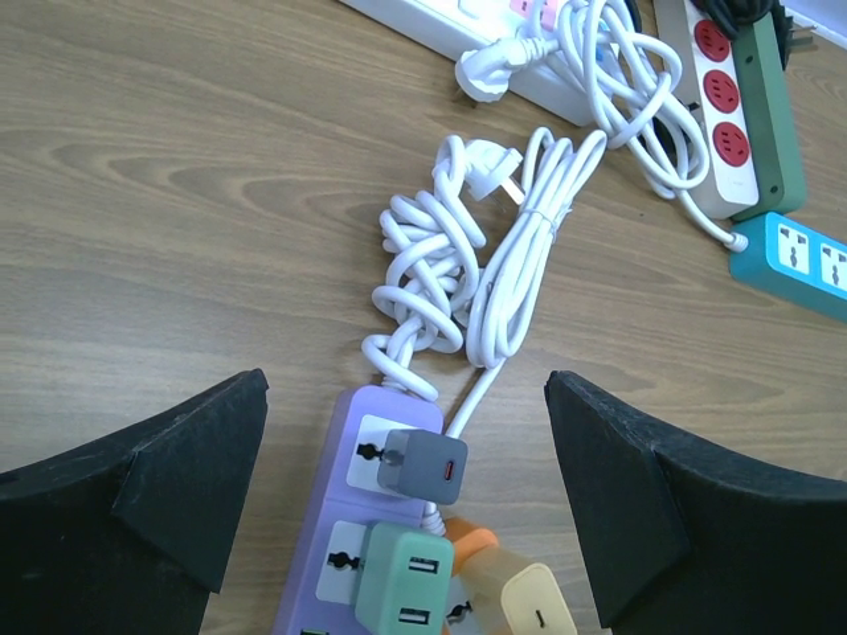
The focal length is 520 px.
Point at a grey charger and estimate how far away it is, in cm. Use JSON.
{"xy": [424, 463], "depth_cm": 22.1}
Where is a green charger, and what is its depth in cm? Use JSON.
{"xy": [406, 577], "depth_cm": 19.7}
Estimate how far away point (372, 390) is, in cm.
24.8
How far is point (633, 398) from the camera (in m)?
0.349
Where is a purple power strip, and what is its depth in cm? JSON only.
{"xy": [347, 531], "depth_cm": 23.1}
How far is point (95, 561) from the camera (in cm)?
7.5
